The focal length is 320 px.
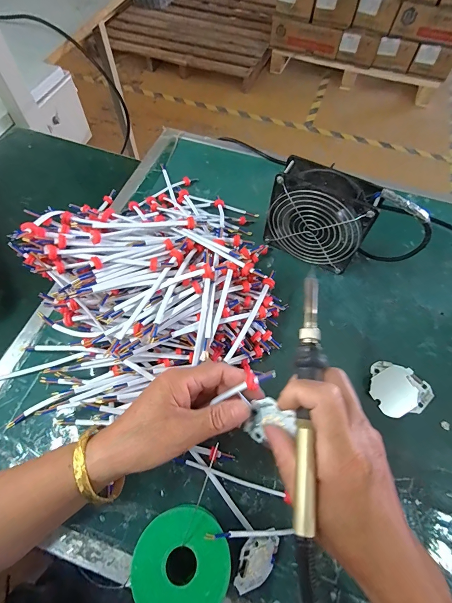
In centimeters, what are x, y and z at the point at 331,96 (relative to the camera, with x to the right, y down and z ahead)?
(66.0, -127.5, 197.1)

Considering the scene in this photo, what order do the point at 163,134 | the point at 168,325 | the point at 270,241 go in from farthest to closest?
1. the point at 163,134
2. the point at 270,241
3. the point at 168,325

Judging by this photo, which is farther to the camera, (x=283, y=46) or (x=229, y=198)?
(x=283, y=46)

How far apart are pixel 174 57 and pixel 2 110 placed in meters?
1.87

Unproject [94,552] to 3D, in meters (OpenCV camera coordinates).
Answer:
(-0.116, 0.221, 0.279)

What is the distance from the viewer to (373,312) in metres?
0.41

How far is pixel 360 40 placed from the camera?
1805mm

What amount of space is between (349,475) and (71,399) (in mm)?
264

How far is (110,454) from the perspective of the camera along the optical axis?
231 mm

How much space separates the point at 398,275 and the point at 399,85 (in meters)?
2.23

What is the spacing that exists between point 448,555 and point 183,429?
269 millimetres

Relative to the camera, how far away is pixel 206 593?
214mm

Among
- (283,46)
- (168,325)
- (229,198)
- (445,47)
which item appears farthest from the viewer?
(283,46)

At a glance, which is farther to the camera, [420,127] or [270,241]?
[420,127]

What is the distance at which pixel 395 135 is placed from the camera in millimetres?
1808

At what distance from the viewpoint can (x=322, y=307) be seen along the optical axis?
40.3 centimetres

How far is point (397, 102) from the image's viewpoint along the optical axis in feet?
6.34

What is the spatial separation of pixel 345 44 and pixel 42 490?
2441 millimetres

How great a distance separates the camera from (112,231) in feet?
1.06

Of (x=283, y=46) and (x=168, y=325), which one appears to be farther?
(x=283, y=46)

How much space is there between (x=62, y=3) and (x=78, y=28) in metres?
0.10

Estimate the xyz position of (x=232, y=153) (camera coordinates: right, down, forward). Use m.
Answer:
(0.011, -0.258, 0.550)

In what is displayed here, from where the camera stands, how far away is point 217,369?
26.5 cm
